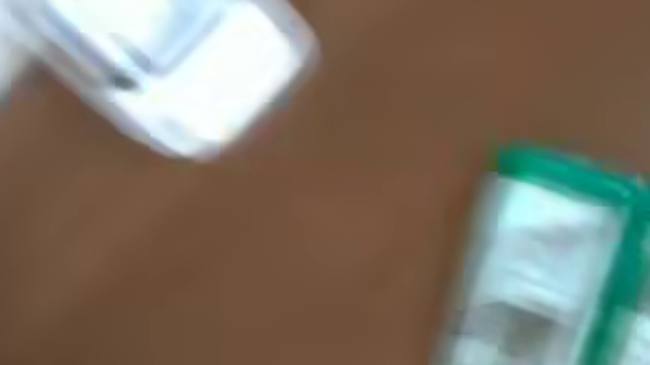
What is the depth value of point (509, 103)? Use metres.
0.398 m.
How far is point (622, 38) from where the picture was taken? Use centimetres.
38.8 cm.
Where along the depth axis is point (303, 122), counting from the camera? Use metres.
0.430 m.
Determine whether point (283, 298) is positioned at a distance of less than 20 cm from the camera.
No.
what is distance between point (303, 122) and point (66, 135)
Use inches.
6.4 in.
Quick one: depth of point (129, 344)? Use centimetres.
43.5 cm.
